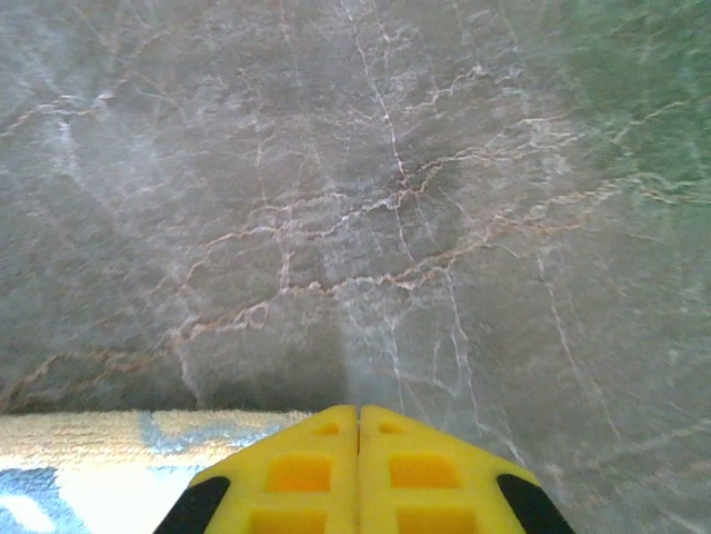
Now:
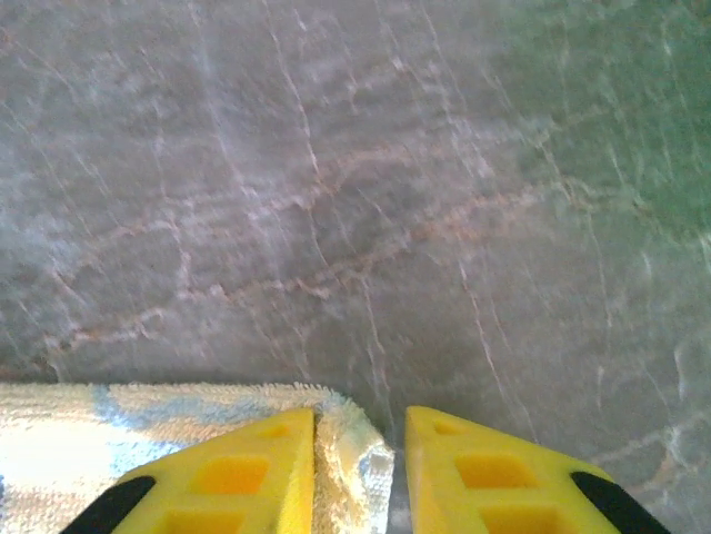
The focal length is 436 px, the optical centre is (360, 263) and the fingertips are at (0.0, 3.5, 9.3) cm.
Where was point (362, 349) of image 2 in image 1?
[446, 336]
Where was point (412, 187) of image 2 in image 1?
[492, 186]
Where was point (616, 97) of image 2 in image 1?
[698, 88]
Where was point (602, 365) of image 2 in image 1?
[676, 348]
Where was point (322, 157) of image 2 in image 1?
[407, 161]
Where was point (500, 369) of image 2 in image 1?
[575, 353]
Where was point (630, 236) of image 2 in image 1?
[708, 227]
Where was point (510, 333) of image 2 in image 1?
[585, 319]
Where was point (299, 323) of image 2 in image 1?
[389, 313]
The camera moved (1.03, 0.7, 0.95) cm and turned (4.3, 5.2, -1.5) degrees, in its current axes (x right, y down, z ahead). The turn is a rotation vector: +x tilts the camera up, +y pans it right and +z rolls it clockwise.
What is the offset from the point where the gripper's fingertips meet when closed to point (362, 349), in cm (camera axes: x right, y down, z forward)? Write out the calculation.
Same point in image 1: (446, 336)
Lens distortion: small
Without the rotation = (446, 336) rotated by (-4.3, -5.2, 1.5) degrees = (404, 371)
Parallax in x = 404 - 362 = 42 px
Pixels from centre = 404 - 360 = 44 px
Depth = (focal length * move right - pixels from centre * move ahead) / parallax = (436 * 1.03 - 44 * 0.95) / 42 = (449.08 - 41.8) / 42 = 407.28 / 42 = 9.7 cm
Right of the camera = (x - centre x) * depth / focal length = (362 - 360) * 9.7 / 436 = 0.0 cm
Down from the camera = (y - centre y) * depth / focal length = (349 - 263) * 9.7 / 436 = 1.9 cm
From the fingertips = (right, down, depth) - fingertips = (0.0, 1.9, 9.7) - (0.0, 3.5, 9.3) = (0.0, -1.6, 0.4) cm
Between the fingers? maybe
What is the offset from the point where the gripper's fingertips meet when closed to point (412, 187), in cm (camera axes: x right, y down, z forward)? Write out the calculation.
Same point in image 1: (492, 186)
Lens distortion: small
Without the rotation = (492, 186) rotated by (-4.3, -5.2, 1.5) degrees = (450, 224)
Parallax in x = 450 - 412 = 38 px
Pixels from centre = 450 - 360 = 90 px
Depth = (focal length * move right - pixels from centre * move ahead) / parallax = (436 * 1.03 - 90 * 0.95) / 38 = (449.08 - 85.5) / 38 = 363.58 / 38 = 9.6 cm
Right of the camera = (x - centre x) * depth / focal length = (412 - 360) * 9.6 / 436 = 1.1 cm
Down from the camera = (y - centre y) * depth / focal length = (187 - 263) * 9.6 / 436 = -1.7 cm
From the fingertips = (right, down, depth) - fingertips = (1.1, -1.7, 9.6) - (0.0, 3.5, 9.3) = (1.1, -5.2, 0.3) cm
Between the fingers? no
